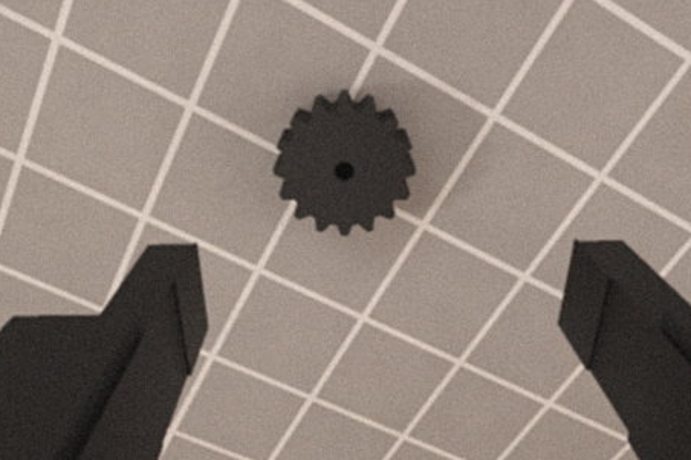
To line up on the gear at (344,142), the camera view shows the gripper should go up.
To line up on the spot at (418,414), the camera view shows the gripper should go down.
To line up on the spot at (265,113), the camera view shows the gripper should go up.
